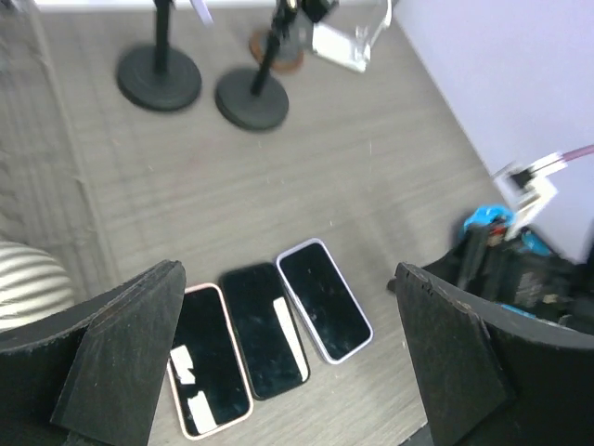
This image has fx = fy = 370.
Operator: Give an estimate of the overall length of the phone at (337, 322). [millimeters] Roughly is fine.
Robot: 153
